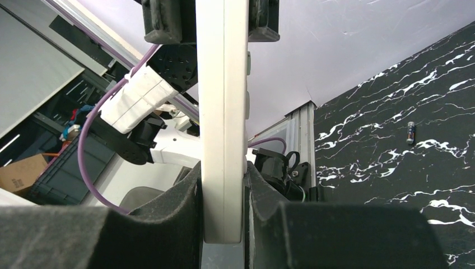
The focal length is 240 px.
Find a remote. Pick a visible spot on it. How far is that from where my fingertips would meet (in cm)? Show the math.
Where the fingertips would meet: pixel (225, 165), depth ~ 14.9 cm
Remote: pixel (222, 101), depth ~ 9.8 cm
Forward = object depth - fingertip depth = 9.8 - 14.9 = -5.1 cm
Right of the fingertips ~ 0.2 cm
Down from the fingertips ~ -3.2 cm
Distance = sqrt(forward**2 + right**2 + down**2) = sqrt((-5.1)**2 + 0.2**2 + (-3.2)**2) = 6.0 cm
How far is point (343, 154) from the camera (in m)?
0.51
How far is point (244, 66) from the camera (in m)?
0.09
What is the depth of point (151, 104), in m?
0.36
